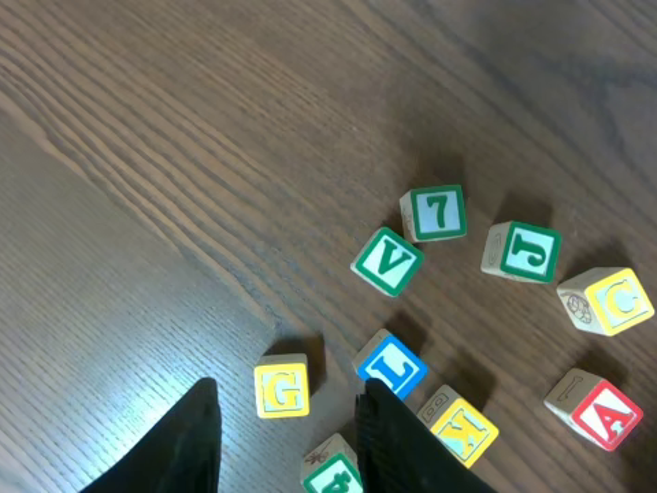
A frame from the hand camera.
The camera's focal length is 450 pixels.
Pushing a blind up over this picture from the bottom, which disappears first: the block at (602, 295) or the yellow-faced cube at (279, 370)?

the yellow-faced cube

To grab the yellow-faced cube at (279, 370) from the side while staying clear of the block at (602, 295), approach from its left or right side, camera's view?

left

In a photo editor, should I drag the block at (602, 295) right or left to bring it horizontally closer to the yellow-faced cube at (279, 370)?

left

